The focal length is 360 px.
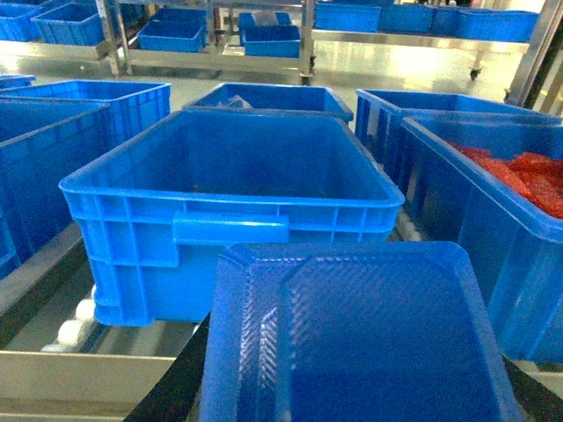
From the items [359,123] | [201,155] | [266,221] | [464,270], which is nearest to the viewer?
[464,270]

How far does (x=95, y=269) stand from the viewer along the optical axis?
35.4 cm

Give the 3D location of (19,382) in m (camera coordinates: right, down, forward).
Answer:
(-0.261, 0.159, 0.343)

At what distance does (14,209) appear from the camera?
44.6 centimetres

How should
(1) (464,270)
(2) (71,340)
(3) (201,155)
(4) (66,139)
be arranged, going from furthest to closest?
1. (3) (201,155)
2. (4) (66,139)
3. (2) (71,340)
4. (1) (464,270)

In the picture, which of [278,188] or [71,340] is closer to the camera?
[71,340]

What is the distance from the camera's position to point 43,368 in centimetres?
33.1

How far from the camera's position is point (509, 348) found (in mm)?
363

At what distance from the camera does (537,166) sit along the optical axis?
63.7 cm

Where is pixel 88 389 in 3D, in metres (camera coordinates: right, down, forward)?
(-0.197, 0.167, 0.346)

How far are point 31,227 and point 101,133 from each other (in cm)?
29.4

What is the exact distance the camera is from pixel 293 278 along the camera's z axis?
0.261 ft

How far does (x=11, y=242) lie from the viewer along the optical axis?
0.438m

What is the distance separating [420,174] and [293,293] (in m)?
0.594

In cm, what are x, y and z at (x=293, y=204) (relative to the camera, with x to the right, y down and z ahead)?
(0.3, -1.2, 30.9)

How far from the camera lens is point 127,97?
824 millimetres

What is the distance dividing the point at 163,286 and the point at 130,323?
6.1 centimetres

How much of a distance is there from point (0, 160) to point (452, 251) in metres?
0.522

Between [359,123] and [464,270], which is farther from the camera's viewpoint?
[359,123]

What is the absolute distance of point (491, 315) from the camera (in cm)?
38.0

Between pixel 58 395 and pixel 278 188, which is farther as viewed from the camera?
pixel 278 188

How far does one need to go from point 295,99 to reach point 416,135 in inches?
22.91

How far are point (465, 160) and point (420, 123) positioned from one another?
0.298 meters
